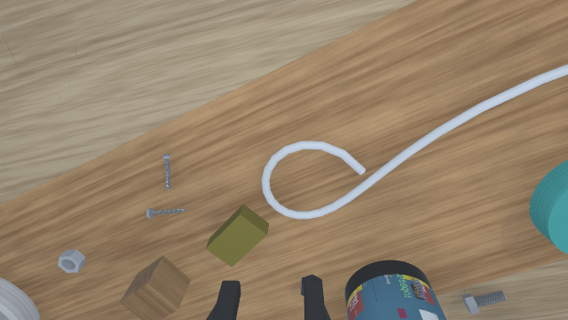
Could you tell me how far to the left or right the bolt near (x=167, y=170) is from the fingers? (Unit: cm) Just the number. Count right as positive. -7.7
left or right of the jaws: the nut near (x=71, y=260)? left
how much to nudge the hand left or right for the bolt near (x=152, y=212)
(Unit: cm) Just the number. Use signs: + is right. -9.3
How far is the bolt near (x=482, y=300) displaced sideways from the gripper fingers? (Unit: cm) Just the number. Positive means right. 15.4
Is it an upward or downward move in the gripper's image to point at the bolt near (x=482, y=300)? down
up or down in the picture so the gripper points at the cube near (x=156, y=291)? down
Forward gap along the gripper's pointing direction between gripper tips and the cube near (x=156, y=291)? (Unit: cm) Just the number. 6.4
